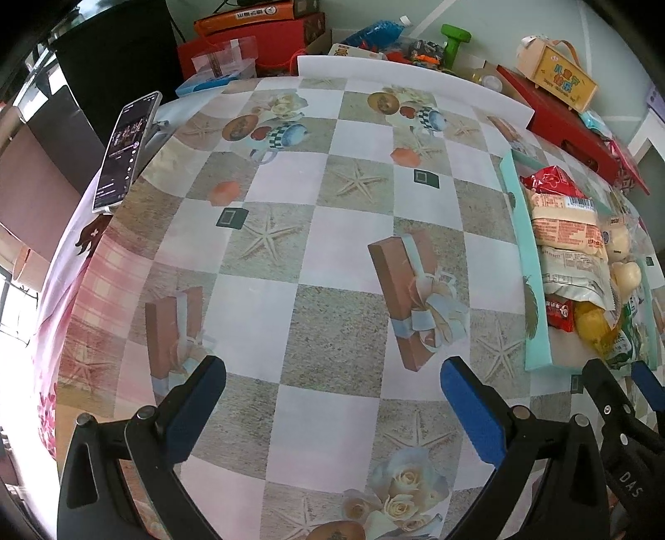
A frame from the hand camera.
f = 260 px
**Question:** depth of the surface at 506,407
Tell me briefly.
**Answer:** The surface at 506,407 is at a depth of 0.065 m.

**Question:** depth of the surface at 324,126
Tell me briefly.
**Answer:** The surface at 324,126 is at a depth of 0.234 m.

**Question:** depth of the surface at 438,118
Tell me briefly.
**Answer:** The surface at 438,118 is at a depth of 0.245 m.

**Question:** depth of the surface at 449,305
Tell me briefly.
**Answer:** The surface at 449,305 is at a depth of 0.166 m.

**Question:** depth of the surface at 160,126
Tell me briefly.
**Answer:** The surface at 160,126 is at a depth of 0.241 m.

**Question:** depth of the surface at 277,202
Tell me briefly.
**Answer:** The surface at 277,202 is at a depth of 0.195 m.

